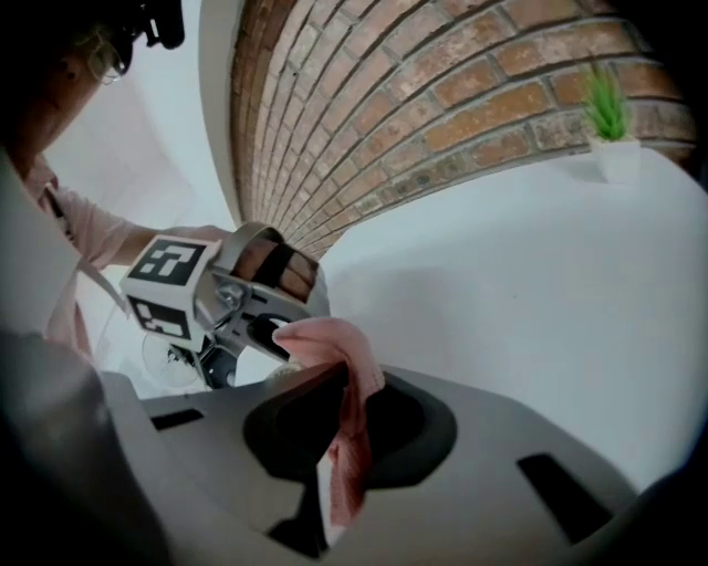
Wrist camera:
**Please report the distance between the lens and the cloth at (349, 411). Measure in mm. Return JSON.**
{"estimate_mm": 94}

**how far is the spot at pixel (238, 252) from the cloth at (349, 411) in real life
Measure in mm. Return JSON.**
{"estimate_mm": 145}

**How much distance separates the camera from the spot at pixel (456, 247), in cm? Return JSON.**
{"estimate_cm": 17.4}

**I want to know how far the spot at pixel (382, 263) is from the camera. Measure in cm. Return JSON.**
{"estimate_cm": 26.6}

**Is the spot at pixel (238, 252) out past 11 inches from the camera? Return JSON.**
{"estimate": false}

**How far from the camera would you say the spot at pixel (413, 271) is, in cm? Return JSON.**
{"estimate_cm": 19.9}

